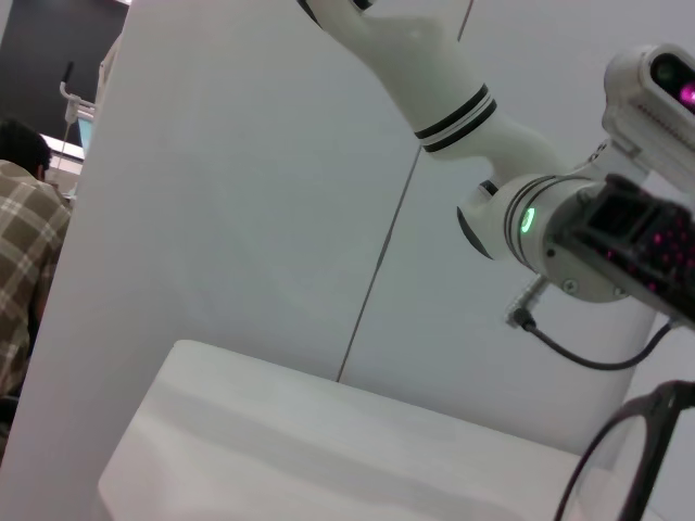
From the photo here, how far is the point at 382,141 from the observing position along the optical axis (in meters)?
0.780

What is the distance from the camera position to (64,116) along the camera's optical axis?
79.91 inches

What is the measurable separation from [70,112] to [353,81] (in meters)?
1.478

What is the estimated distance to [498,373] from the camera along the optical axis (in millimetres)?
822

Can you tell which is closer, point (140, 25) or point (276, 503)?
point (276, 503)

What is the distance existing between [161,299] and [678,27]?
694 mm

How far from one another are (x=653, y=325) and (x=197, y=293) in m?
0.564

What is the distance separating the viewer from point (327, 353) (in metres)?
0.803

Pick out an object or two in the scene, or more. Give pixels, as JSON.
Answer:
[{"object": "glasses", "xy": [661, 401]}]

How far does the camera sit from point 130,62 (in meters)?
0.757

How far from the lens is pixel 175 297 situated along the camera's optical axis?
0.779 meters

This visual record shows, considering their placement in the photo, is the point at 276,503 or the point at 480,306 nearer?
the point at 276,503

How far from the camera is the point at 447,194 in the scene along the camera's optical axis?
793mm

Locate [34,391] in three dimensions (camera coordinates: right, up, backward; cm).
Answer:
(-37.1, -15.0, -77.0)

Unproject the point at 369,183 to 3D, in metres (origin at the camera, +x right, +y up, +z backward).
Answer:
(0.018, 0.094, -0.784)

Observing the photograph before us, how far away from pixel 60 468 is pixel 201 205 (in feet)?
1.145

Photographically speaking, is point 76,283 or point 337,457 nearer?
point 337,457

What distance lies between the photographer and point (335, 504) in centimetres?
52.4
